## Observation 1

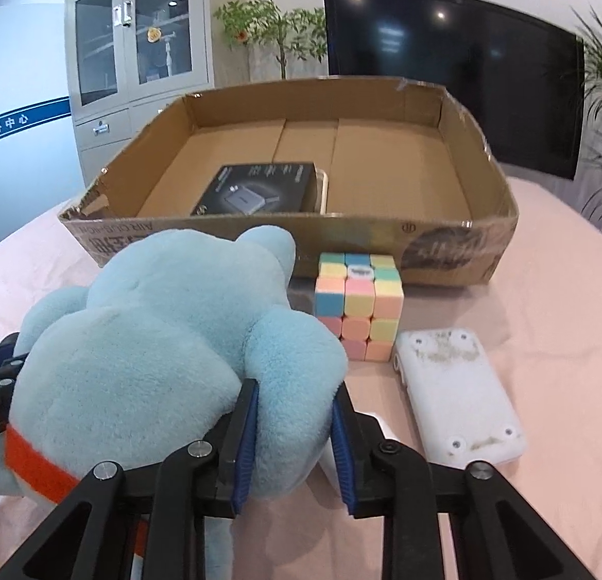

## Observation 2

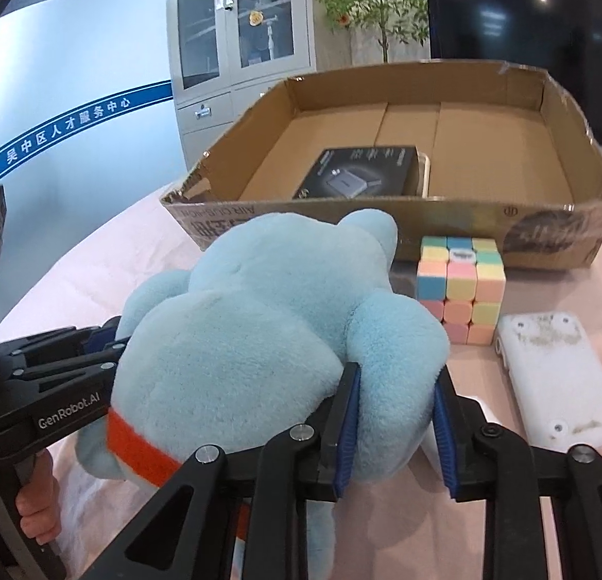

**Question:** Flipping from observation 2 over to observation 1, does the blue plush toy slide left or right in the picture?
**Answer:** left

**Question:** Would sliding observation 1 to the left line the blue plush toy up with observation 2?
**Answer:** no

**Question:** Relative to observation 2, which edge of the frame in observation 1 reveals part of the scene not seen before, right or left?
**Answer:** right

